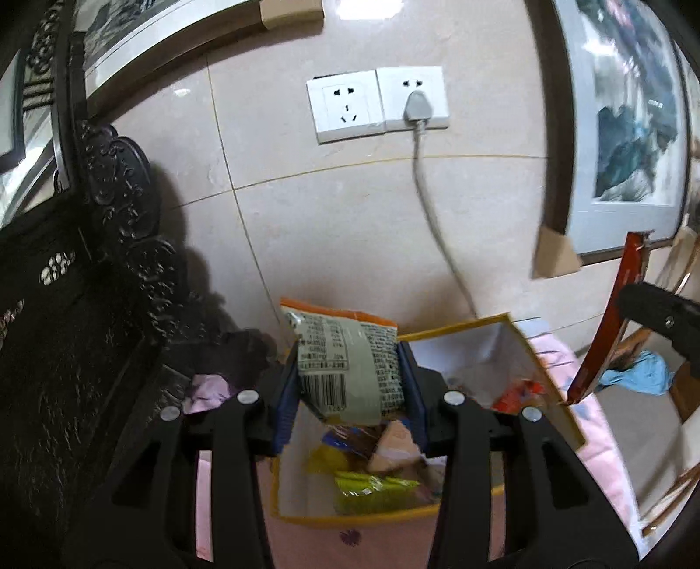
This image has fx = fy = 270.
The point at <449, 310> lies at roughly 45.5 cm from the camera.
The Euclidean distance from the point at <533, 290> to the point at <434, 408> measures 49.6 cm.
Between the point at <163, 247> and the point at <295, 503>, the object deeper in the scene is the point at <163, 247>.
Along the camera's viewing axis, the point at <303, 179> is 33.3 cm out.
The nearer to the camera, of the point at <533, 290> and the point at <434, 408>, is the point at <434, 408>.
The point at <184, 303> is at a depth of 34.0 cm.
